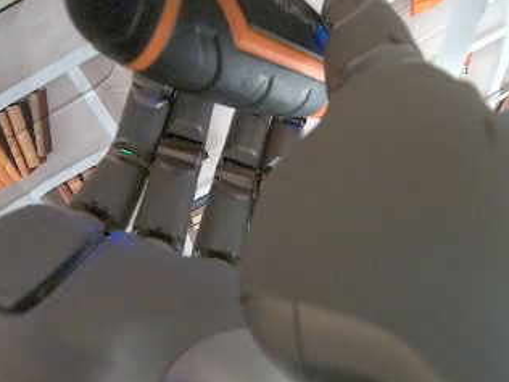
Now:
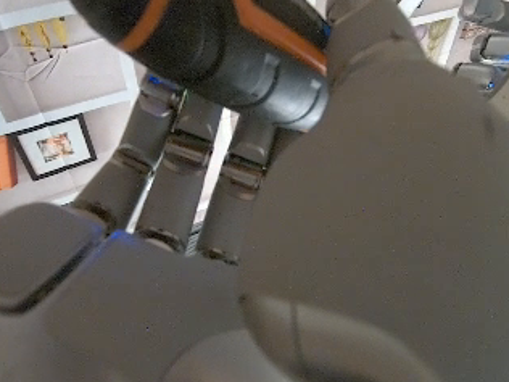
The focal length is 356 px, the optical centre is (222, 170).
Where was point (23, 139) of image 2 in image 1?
hidden
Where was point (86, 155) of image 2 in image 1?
hidden
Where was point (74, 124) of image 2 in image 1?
hidden
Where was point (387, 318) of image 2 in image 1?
on the gripper
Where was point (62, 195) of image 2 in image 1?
hidden
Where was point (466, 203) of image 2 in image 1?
on the gripper
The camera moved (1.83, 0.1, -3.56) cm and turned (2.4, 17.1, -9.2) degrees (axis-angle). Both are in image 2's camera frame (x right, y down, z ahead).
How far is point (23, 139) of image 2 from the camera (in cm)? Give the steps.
In image 1: hidden, so can't triangulate
Estimated depth ≈ 54.2 cm
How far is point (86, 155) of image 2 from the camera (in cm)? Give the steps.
In image 1: hidden, so can't triangulate
Estimated depth ≈ 60.3 cm
